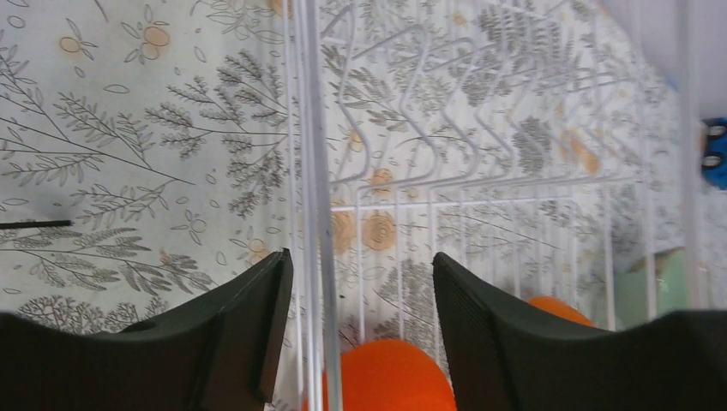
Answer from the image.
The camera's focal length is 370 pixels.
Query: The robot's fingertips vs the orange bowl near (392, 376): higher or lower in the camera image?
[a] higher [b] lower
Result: a
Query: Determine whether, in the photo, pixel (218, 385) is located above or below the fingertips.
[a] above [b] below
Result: b
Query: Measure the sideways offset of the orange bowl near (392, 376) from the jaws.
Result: 1.8 centimeters right.
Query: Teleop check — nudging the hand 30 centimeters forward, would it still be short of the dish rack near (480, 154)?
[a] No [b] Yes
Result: a
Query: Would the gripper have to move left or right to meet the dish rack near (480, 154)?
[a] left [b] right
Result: b
